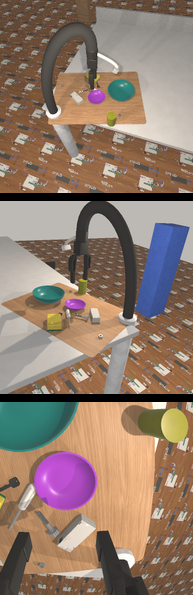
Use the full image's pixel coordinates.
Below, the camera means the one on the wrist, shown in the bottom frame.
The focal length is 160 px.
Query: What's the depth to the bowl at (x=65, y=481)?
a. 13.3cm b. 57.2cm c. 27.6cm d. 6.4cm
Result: c. 27.6cm
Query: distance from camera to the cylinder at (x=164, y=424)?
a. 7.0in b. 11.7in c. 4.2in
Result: a. 7.0in
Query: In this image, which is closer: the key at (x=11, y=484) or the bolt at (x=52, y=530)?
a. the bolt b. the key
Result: b. the key
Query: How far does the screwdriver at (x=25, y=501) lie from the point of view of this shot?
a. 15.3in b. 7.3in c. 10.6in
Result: c. 10.6in
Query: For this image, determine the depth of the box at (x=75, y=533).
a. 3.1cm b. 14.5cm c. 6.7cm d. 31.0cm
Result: d. 31.0cm
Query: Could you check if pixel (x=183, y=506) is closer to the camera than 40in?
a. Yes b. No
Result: b. No
